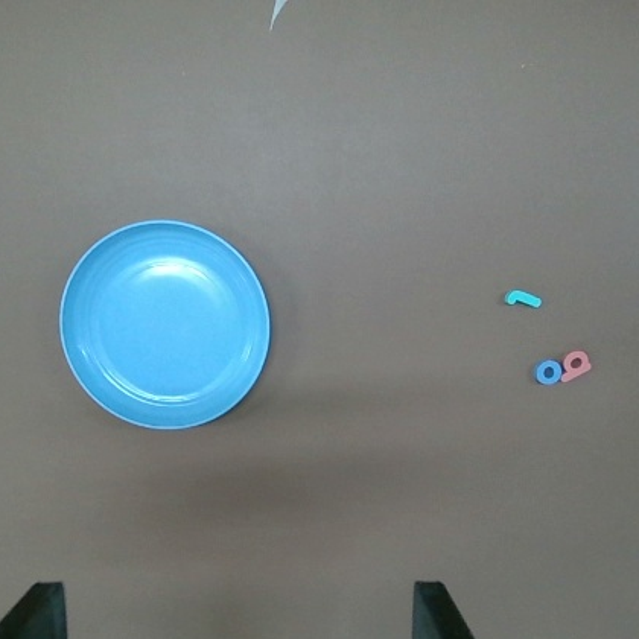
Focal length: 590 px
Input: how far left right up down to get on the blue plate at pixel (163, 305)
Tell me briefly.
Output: Shift 101 mm to the left and 91 mm up.
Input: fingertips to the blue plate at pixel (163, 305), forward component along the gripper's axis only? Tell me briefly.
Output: That'd be 412 mm.
